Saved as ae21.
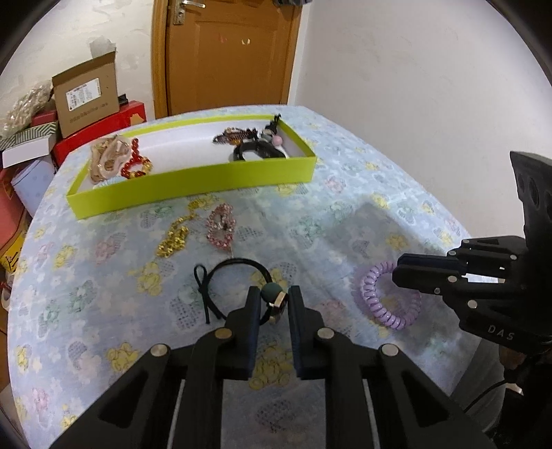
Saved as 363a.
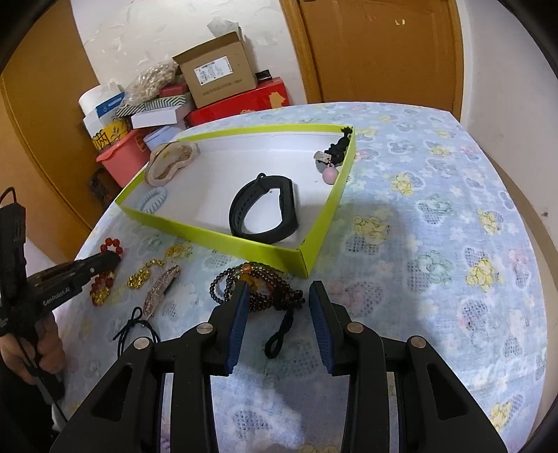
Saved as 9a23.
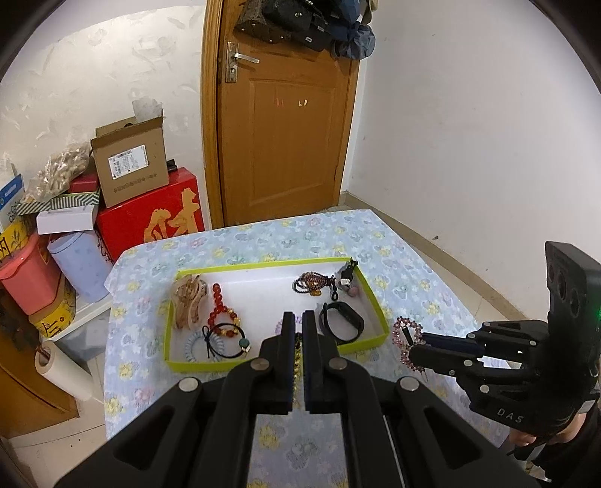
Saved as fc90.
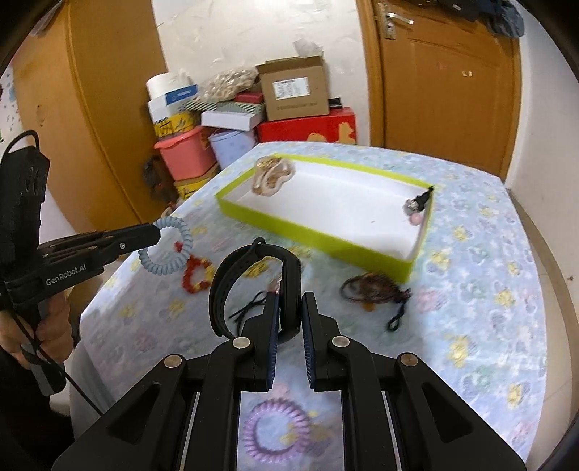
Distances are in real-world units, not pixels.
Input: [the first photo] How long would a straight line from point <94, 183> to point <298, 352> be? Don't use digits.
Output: Eleven inches.
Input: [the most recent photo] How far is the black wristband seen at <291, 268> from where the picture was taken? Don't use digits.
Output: Five inches.
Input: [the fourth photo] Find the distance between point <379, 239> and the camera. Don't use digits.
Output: Nine inches.
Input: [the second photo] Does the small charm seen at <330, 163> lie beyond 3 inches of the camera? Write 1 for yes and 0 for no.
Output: 1
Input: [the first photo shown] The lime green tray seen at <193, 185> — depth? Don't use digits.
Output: Seven inches.
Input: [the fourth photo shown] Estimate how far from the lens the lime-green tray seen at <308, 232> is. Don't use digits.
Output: Nine inches.
